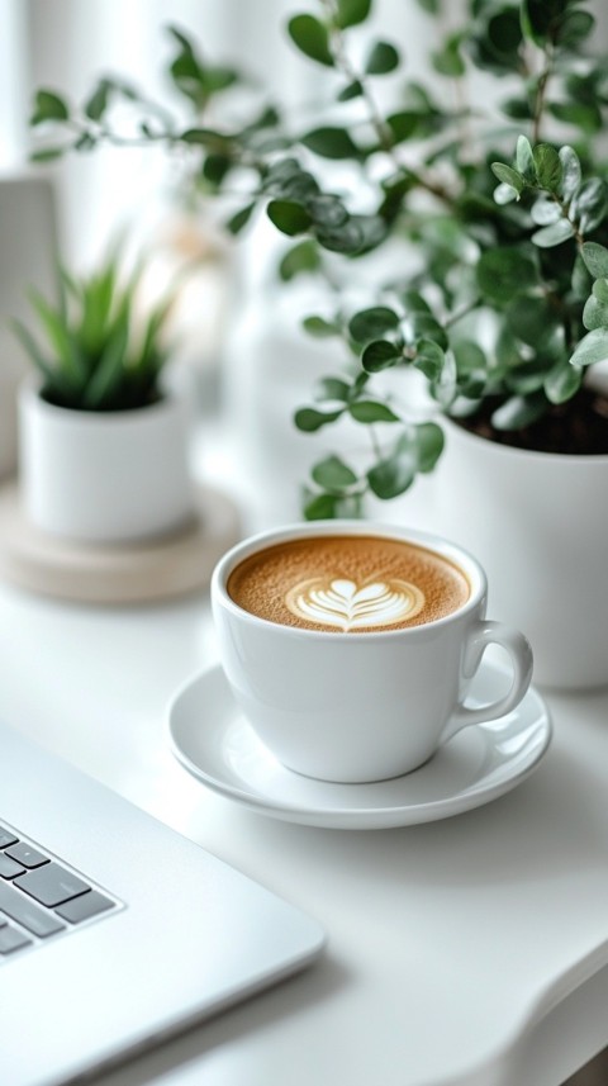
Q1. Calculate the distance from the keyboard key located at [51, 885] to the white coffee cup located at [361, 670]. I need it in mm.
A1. 139

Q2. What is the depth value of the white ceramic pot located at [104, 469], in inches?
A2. 40.3

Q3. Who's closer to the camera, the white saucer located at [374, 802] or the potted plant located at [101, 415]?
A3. white saucer

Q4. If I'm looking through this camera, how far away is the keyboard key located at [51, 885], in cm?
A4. 77.4

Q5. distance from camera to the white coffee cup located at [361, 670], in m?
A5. 0.789

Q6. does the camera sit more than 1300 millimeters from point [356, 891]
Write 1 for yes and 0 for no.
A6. 0

